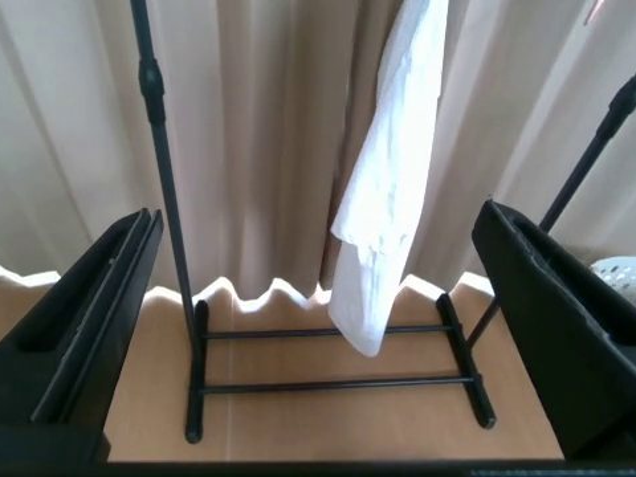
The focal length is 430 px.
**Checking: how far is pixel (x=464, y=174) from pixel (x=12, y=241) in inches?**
48 inches.

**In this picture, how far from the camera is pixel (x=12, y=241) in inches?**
45 inches.

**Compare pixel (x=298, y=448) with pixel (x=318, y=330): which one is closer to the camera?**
Pixel (x=298, y=448).

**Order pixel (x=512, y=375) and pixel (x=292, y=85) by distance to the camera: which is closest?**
Pixel (x=292, y=85).

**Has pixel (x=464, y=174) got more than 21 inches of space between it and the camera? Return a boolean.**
True

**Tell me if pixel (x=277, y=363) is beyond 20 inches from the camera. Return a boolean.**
True

